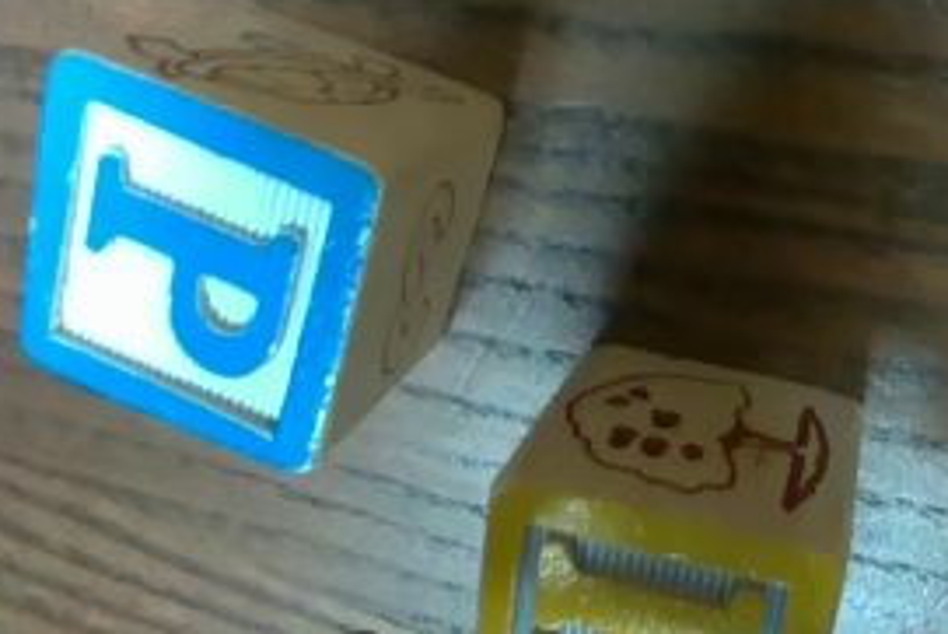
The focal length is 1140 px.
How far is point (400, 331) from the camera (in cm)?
10.6
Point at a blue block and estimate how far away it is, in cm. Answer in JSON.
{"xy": [201, 215], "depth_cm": 9.3}
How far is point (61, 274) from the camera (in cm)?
9.7
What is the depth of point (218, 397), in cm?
9.9
